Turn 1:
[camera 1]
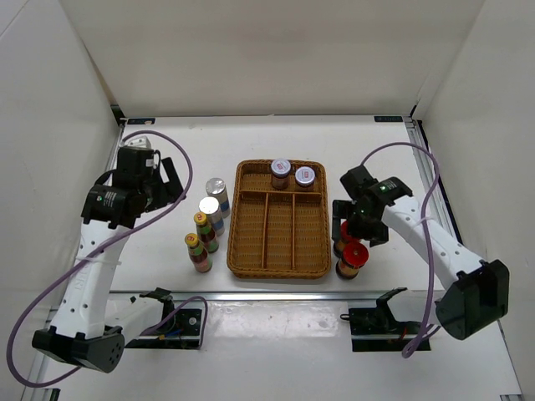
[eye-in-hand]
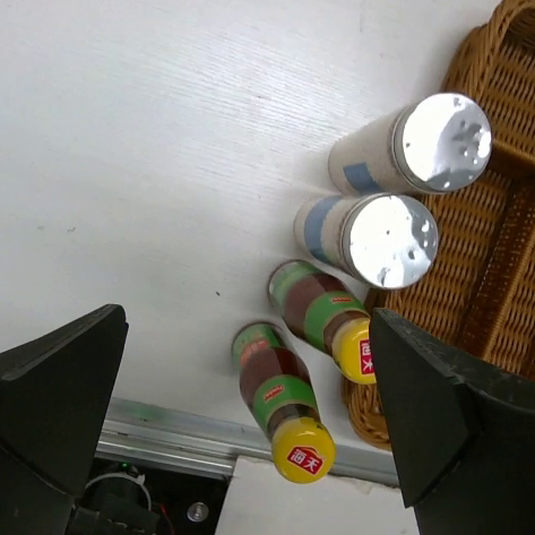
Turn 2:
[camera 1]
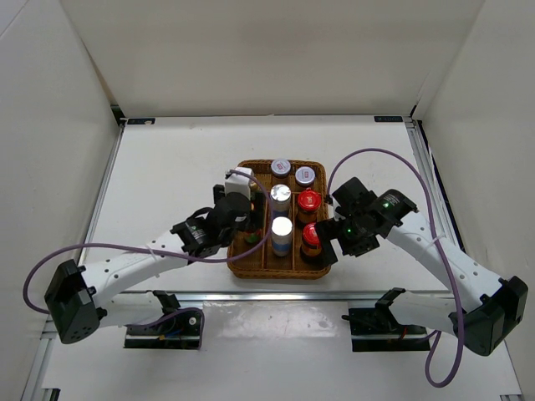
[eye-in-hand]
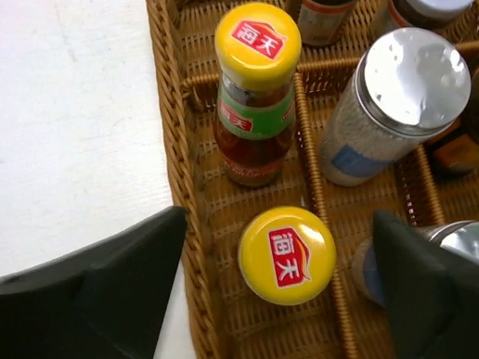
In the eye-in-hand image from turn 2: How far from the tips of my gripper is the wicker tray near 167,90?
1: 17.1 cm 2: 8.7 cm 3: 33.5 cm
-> 1
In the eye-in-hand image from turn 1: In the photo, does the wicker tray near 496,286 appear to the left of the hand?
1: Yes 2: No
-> 2
